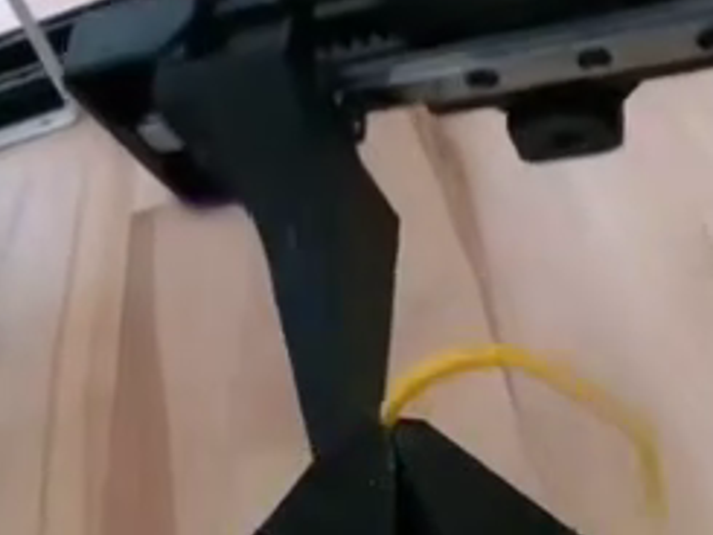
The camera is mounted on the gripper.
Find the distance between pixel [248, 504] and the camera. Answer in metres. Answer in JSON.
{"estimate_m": 0.294}
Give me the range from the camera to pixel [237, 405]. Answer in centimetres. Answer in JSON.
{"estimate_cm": 32.6}
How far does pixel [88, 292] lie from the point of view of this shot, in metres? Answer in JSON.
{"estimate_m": 0.393}
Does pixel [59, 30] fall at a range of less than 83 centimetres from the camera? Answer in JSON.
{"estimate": true}
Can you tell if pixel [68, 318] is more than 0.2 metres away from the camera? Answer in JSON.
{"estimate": true}
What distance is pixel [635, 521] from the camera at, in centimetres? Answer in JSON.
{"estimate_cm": 25.7}
